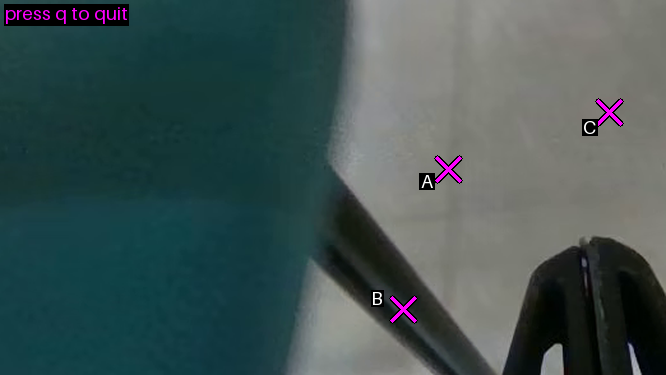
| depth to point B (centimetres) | 49 |
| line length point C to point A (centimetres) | 21 |
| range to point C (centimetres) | 99 |
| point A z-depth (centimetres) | 102 |
